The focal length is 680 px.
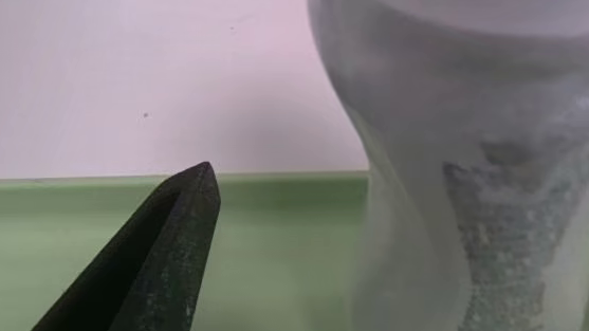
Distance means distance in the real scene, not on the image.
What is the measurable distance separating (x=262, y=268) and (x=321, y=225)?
19 millimetres

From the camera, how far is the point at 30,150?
217 mm

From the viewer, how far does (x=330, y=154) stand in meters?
0.20

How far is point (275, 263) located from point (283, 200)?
0.056ft

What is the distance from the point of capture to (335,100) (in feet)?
0.70

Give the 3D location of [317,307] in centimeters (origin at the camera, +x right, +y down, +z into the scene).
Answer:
(0.6, 3.5, 17.0)

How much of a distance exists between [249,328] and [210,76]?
0.09 meters

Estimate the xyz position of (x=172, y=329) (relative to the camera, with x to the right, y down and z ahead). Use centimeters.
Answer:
(-1.7, 2.3, 10.0)

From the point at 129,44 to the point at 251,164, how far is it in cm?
6.7

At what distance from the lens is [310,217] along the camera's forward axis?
0.18 metres

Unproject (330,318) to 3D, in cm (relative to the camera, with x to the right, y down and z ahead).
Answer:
(0.9, 3.8, 16.7)

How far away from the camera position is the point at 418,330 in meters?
0.12

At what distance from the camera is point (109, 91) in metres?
0.23

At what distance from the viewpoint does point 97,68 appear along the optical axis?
0.23m

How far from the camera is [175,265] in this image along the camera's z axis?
0.10 m

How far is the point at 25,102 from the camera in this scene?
22.9cm
